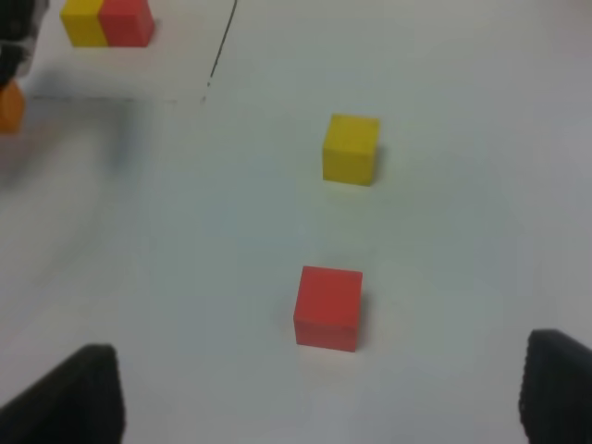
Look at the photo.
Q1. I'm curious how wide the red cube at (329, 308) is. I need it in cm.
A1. 4.1 cm

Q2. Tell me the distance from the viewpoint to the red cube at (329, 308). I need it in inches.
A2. 14.0 in

